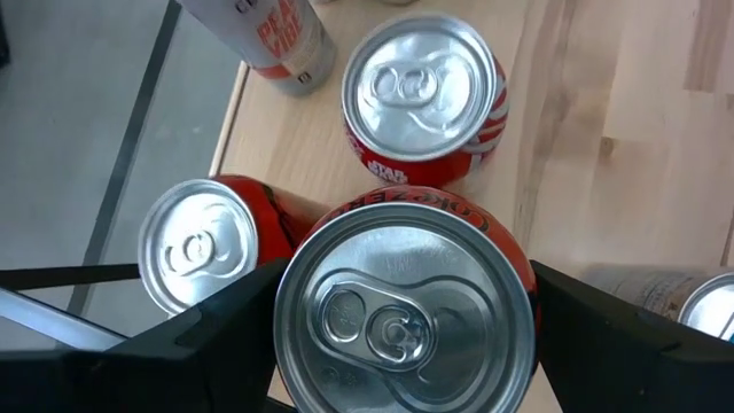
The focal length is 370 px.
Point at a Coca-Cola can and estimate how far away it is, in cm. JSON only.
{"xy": [424, 86], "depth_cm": 12.9}
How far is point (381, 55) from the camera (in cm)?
13.5
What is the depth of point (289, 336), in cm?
8.1
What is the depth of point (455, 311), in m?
0.075
